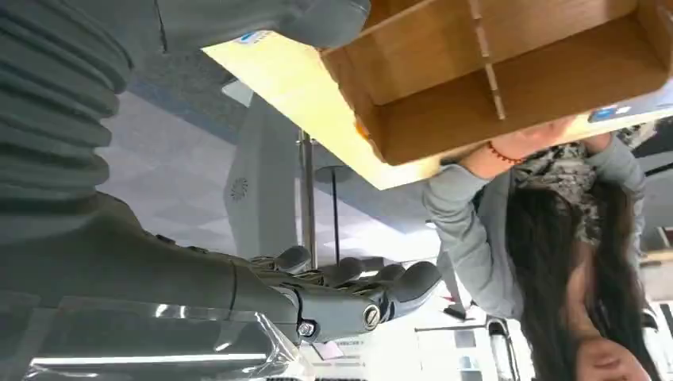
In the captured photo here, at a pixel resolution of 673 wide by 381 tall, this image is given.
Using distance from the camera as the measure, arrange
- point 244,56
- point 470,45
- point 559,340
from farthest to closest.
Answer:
point 559,340
point 244,56
point 470,45

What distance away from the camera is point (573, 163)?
2.479ft

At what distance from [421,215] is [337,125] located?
3203 mm

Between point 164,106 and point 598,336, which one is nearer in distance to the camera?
point 598,336

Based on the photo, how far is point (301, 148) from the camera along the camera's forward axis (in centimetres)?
163.9

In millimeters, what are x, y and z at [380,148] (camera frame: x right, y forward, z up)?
(36, 290, 37)

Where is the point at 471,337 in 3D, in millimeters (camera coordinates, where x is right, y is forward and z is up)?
(1685, 4278, -1817)

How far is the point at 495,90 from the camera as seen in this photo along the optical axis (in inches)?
9.06

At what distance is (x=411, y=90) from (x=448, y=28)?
0.06m

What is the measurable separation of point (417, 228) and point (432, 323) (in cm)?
149.7

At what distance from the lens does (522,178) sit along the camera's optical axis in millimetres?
782

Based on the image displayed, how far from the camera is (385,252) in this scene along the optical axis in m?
5.20

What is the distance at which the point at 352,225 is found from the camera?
3664 mm

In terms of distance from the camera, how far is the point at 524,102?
0.809 feet

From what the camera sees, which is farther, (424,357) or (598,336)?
(424,357)

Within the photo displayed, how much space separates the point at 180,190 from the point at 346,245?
2.51m

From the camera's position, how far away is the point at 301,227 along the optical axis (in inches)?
60.76

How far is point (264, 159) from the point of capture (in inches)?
49.32

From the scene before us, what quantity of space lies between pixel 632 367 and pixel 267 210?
3.264 feet

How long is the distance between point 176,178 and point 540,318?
2213 mm

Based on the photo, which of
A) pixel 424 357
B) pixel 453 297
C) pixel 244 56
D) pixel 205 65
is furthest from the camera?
pixel 424 357

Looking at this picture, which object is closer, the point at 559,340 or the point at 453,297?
the point at 559,340

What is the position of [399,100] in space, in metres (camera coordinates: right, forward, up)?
(0.054, 0.300, 0.081)
